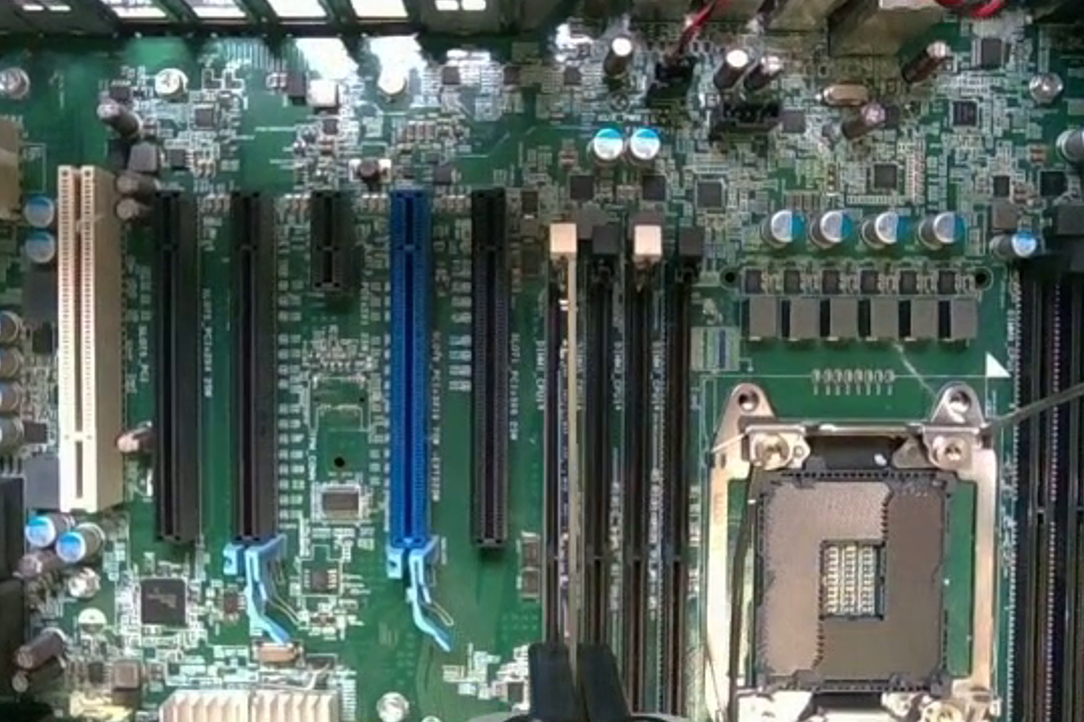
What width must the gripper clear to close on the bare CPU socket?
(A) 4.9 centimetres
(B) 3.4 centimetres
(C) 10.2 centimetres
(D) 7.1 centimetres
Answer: A
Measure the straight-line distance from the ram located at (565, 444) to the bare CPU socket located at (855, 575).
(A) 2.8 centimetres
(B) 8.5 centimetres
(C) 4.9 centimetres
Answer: B
